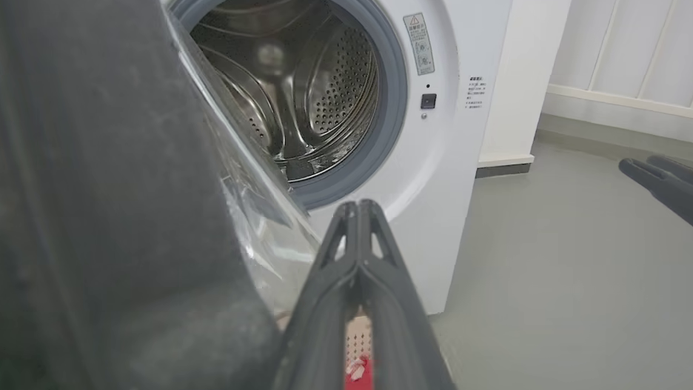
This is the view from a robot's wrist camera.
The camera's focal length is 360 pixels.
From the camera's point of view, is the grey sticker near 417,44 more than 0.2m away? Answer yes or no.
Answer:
Yes
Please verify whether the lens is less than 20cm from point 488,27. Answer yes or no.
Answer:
No
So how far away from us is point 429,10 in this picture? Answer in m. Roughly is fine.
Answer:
I'd estimate 0.46m.
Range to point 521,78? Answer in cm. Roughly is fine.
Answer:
119cm or so.
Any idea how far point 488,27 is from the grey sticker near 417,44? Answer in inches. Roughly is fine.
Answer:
Roughly 4in in a straight line.
